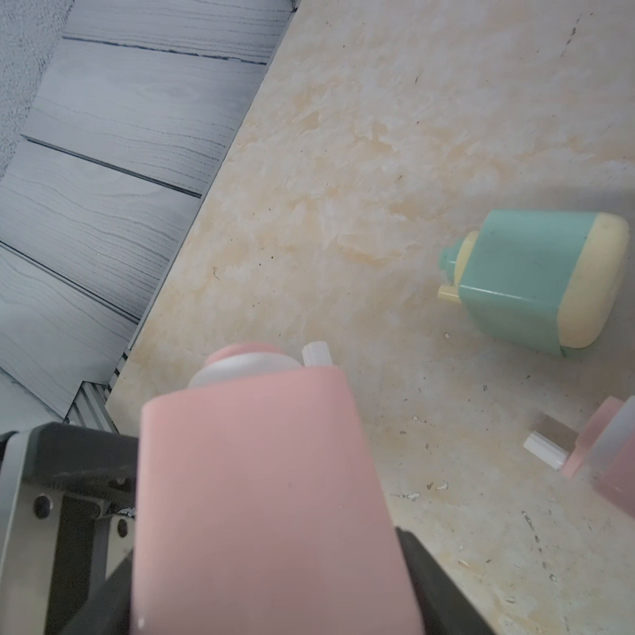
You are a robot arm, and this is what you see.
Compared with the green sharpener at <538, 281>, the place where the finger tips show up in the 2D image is lower.
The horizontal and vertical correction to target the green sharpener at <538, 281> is 0.127 m right and 0.033 m up.
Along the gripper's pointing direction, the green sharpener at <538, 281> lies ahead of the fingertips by 0.108 m.
